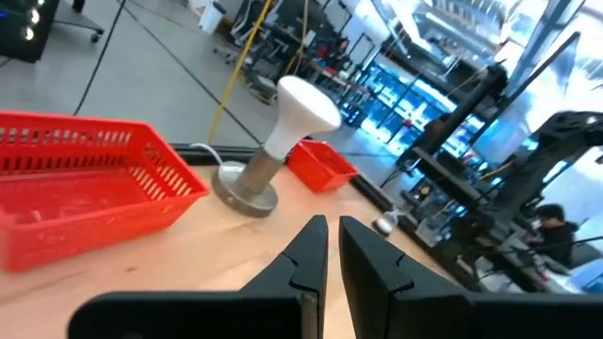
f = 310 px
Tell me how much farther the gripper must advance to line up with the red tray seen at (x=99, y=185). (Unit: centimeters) 16.9 centimeters
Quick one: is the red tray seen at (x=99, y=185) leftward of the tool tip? yes
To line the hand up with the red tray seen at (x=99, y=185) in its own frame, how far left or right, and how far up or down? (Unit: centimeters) left by 20.5 centimeters; down by 5.3 centimeters
